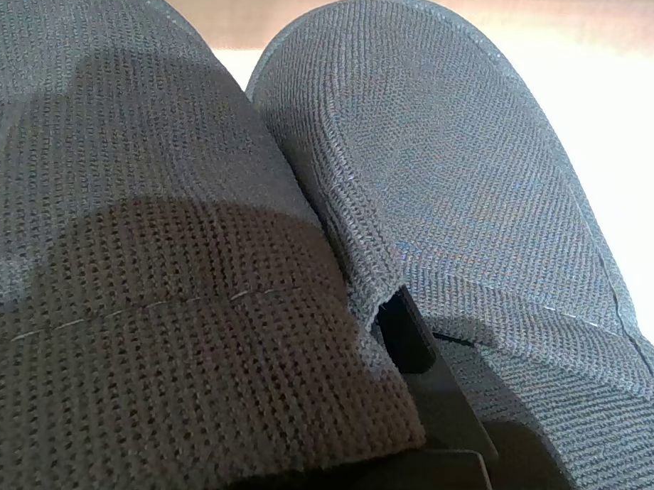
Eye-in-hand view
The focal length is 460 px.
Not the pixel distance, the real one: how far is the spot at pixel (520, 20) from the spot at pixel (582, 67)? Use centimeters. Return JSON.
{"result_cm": 9.1}

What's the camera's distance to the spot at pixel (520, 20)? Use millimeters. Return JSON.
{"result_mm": 524}

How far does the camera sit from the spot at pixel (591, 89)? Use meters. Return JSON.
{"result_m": 0.542}

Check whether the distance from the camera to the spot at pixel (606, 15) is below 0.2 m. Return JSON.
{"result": false}

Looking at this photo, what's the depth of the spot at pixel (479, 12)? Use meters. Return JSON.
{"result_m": 0.511}

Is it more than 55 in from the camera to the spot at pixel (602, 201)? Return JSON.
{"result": false}

